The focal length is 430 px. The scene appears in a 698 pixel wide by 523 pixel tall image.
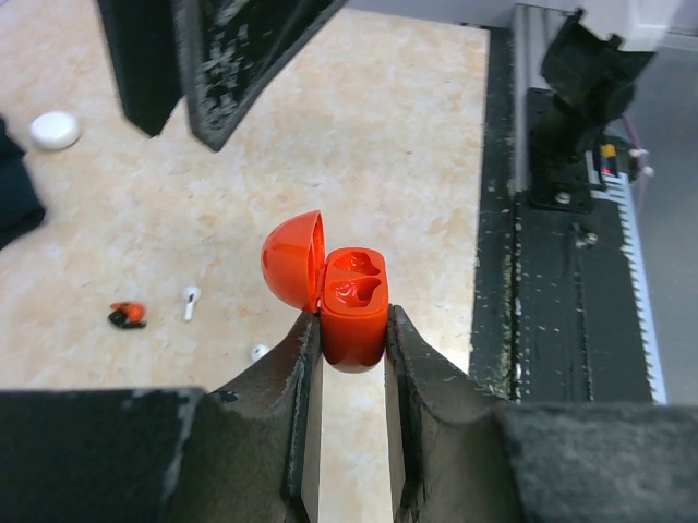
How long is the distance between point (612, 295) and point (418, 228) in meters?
0.20

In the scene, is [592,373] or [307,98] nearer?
[592,373]

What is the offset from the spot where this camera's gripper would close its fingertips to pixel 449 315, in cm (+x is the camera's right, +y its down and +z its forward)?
(8.8, 3.1, 24.9)

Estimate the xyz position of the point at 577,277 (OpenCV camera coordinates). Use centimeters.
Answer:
(22.0, 1.5, 41.9)

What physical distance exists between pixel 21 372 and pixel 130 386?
0.09 meters

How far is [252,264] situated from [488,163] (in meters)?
0.30

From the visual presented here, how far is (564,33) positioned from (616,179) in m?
0.18

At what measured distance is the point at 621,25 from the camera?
1.155 ft

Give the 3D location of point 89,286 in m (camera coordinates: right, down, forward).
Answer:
(-0.248, 0.022, 0.396)

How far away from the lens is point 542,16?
65.8cm

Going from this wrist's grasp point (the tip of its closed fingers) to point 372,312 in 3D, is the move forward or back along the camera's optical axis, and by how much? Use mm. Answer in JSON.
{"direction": "back", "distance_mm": 29}

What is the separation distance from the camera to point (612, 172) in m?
0.49

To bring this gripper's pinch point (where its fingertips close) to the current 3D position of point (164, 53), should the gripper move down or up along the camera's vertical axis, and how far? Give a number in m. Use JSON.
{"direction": "up", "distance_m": 0.093}

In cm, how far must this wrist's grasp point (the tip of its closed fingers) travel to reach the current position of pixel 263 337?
24.8

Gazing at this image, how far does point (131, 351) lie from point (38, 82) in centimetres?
40.7

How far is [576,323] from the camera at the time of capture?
39.5cm

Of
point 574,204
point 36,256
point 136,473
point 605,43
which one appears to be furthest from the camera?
point 574,204

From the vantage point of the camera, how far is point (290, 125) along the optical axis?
514 millimetres

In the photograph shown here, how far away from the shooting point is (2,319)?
375mm

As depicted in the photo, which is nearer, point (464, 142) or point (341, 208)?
point (341, 208)

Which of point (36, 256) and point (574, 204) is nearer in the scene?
point (36, 256)

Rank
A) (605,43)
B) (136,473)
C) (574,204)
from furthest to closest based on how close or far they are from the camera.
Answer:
(574,204), (605,43), (136,473)

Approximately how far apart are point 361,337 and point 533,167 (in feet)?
1.43

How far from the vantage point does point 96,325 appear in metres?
0.38

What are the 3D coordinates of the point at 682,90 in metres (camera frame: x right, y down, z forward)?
(0.448, -0.234, 0.576)

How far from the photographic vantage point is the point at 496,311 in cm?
41.0

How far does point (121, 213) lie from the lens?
439mm
